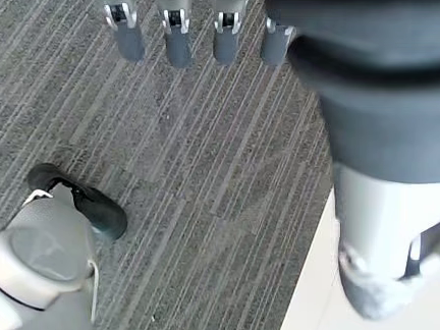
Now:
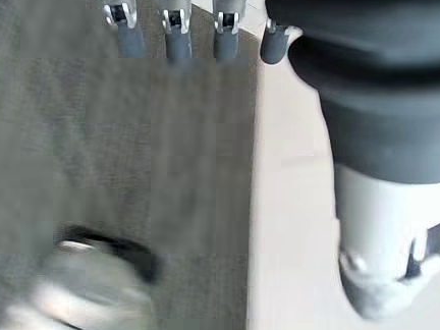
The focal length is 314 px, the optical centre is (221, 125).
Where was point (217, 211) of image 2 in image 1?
[284, 204]
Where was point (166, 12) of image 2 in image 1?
on the gripper
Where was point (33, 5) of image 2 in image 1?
out of view
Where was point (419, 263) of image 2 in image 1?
on the gripper
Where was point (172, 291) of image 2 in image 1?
[222, 264]
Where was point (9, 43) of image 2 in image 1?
out of view
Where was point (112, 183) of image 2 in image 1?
[197, 144]
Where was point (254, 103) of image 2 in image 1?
hidden
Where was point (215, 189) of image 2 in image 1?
[288, 182]
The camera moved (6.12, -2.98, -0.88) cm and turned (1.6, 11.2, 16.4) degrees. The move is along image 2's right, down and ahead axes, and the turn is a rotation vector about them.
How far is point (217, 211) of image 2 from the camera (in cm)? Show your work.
Match in image 1: (284, 204)
Lens distortion: small
With the camera's turn undone = (284, 204) rotated by (-1.6, -11.2, -16.4) degrees = (243, 199)
Disparity in x = 243 − 217 = 26 px
Pixels from centre = 243 − 221 = 22 px
Depth = (focal length × move right − pixels from centre × move ahead) / disparity = (314 × 6.12 − 22 × (-0.88)) / 26 = (1921.68 − (-19.36)) / 26 = 1941.04 / 26 = 74.7 cm
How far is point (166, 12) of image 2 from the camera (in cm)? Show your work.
Match in image 1: it moves with the camera, so can't triangulate
Estimated depth ≈ 15.5 cm
